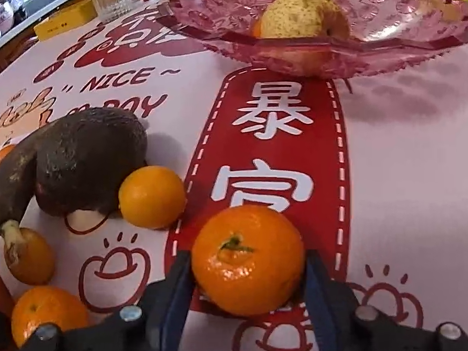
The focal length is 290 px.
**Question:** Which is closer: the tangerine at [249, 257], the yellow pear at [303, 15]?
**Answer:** The tangerine is nearer the lens.

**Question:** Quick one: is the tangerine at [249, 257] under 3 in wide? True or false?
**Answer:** True.

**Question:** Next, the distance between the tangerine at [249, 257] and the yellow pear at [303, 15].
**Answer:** Roughly 16.7 cm.

